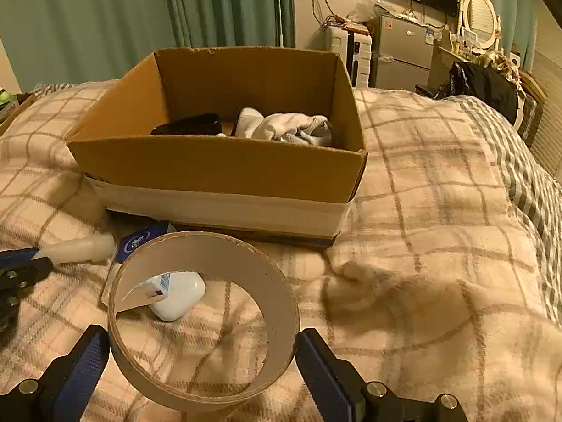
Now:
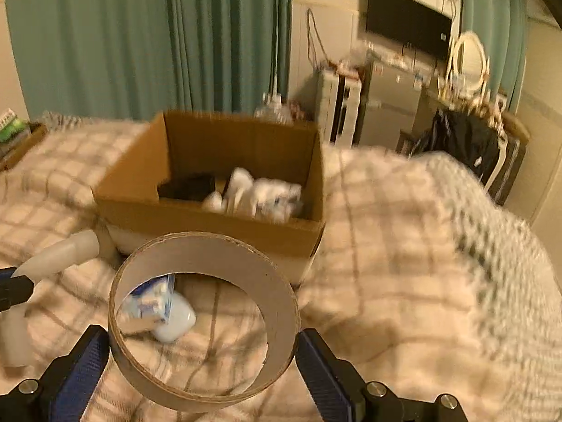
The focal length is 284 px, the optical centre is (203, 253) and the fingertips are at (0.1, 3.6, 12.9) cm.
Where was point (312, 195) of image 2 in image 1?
[343, 124]
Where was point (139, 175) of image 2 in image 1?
[125, 120]
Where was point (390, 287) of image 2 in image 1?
[444, 240]
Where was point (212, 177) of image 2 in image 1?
[217, 118]
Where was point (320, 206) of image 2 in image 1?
[357, 132]
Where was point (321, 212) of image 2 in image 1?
[360, 139]
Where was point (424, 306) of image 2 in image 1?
[488, 264]
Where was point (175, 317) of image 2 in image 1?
[177, 288]
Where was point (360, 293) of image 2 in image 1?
[410, 248]
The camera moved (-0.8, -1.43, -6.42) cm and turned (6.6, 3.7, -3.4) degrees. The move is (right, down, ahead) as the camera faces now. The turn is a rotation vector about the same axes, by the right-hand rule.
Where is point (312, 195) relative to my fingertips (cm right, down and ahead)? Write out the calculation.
Match in image 1: (343, 124)
Lens distortion: too large to triangulate
Estimated depth ≈ 29.1 cm
Right of the camera ≈ 12.0 cm
Down from the camera ≈ -6.3 cm
From the fingertips = (right, down, depth) - fingertips = (12.0, -6.3, 29.1) - (0.1, 3.6, 12.9) = (11.9, -9.9, 16.2) cm
Would closing now pinch that exact spot? no
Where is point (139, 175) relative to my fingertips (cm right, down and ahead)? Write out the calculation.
Match in image 1: (125, 120)
Lens distortion: too large to triangulate
Estimated depth ≈ 34.0 cm
Right of the camera ≈ -8.0 cm
Down from the camera ≈ -9.7 cm
From the fingertips = (right, down, depth) - fingertips = (-8.0, -9.7, 34.0) - (0.1, 3.6, 12.9) = (-8.1, -13.3, 21.1) cm
Would closing now pinch that exact spot? no
